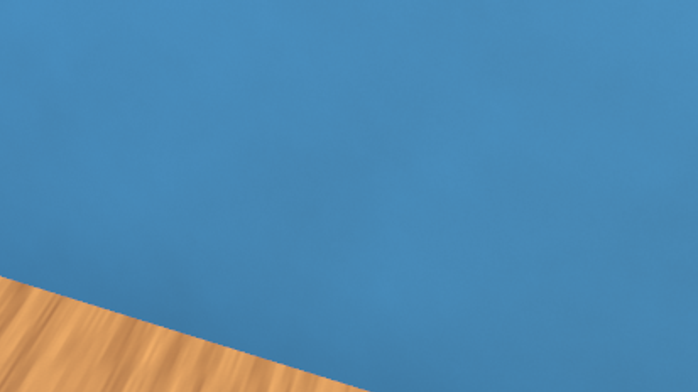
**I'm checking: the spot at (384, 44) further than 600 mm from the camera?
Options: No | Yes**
No

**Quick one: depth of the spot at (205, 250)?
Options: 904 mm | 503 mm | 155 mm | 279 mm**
503 mm

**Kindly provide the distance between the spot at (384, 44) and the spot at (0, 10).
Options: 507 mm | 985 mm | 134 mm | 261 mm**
134 mm

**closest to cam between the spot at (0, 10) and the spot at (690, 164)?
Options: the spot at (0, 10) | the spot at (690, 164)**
the spot at (690, 164)

